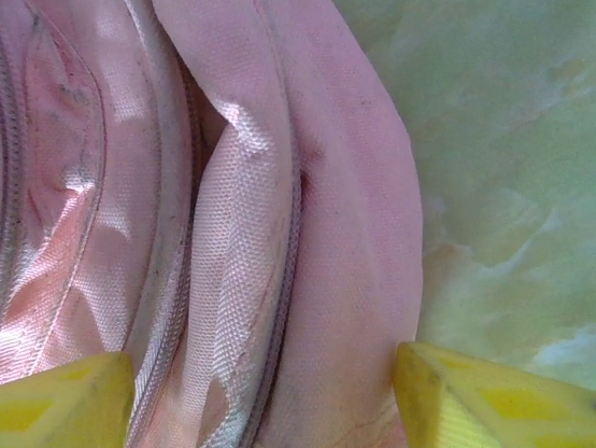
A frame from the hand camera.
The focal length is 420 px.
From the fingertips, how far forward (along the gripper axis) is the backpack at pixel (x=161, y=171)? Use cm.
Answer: 3.4
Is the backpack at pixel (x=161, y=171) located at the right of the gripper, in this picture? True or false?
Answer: False.
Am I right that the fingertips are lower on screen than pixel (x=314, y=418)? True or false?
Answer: False.
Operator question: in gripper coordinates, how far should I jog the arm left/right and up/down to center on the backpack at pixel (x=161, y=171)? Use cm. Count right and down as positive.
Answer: -2.6, -3.3
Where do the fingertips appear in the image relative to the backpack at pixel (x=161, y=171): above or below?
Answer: Below.
